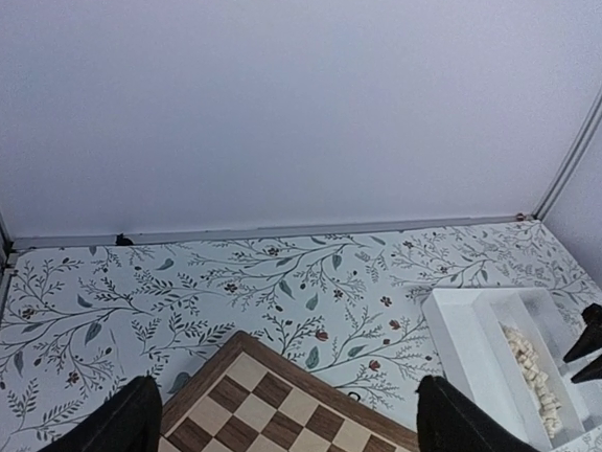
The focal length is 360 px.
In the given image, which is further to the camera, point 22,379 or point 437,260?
point 437,260

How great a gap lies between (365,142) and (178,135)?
0.879 feet

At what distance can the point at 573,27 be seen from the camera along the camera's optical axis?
1.568 feet

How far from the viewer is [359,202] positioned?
0.59 metres

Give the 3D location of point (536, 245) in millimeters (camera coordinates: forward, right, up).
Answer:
(702, 545, -47)

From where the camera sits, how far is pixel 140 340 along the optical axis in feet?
1.16

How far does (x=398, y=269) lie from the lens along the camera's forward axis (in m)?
0.54

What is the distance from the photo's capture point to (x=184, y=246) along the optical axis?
477 millimetres

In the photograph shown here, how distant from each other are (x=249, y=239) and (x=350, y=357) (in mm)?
223

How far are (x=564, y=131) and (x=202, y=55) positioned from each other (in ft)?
2.63

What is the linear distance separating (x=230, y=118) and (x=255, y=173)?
0.09 metres

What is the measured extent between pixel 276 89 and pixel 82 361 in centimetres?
38.7

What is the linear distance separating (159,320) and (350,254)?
11.64 inches

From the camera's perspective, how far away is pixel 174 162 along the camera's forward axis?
1.430 ft

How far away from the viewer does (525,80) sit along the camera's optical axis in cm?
53.0

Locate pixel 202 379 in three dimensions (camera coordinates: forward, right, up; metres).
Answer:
(0.316, -0.095, -0.149)

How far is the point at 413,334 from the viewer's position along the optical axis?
447mm

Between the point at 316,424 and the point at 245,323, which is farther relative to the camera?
the point at 245,323

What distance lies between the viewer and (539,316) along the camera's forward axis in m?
0.52

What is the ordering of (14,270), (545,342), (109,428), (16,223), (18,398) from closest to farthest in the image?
1. (109,428)
2. (18,398)
3. (14,270)
4. (16,223)
5. (545,342)

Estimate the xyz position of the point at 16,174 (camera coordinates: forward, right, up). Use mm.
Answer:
(357, -369, 65)

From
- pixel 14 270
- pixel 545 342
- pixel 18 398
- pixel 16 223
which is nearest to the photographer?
pixel 18 398

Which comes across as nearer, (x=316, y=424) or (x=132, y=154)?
(x=316, y=424)
